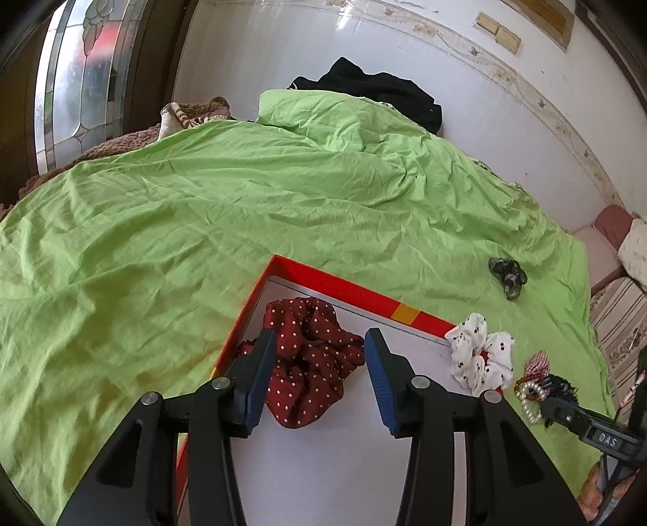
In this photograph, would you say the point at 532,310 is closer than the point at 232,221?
No

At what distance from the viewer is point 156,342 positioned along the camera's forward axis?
5.52 inches

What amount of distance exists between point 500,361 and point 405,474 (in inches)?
5.53

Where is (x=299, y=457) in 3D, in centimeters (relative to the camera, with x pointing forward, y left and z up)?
(12.2, 1.4, -11.6)

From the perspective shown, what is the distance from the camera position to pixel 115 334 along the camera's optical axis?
0.124 meters

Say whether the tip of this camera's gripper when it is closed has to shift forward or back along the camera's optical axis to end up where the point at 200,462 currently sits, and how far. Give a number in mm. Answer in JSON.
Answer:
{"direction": "back", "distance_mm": 88}

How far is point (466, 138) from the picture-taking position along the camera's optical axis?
24.75 inches

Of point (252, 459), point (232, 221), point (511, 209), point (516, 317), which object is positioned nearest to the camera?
point (252, 459)

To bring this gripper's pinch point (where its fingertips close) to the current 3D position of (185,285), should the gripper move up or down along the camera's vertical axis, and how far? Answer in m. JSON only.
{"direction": "up", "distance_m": 0.023}

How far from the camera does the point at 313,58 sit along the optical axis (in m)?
0.586

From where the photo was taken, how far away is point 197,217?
9.12 inches

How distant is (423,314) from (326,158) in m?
0.301

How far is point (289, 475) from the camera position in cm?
11.1

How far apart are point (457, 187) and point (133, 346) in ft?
1.932

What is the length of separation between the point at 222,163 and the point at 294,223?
0.550 ft

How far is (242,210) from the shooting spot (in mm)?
267

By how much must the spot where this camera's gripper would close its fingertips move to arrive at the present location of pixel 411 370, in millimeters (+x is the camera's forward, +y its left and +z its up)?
(-48, -33, -2)

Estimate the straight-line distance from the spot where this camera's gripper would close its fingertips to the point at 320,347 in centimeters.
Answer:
3.5

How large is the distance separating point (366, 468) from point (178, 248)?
0.233 meters

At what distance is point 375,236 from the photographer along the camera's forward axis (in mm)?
360

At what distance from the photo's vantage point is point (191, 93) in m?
0.714

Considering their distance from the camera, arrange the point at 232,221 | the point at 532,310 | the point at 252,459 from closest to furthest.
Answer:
the point at 252,459, the point at 232,221, the point at 532,310

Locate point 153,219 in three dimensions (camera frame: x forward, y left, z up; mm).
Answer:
(201, 166, 51)

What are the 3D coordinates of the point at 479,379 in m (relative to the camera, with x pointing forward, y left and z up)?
(0.192, -0.155, -0.107)

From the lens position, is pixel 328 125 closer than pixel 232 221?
No

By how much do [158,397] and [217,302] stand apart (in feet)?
0.414

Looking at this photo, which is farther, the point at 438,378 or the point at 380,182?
the point at 380,182
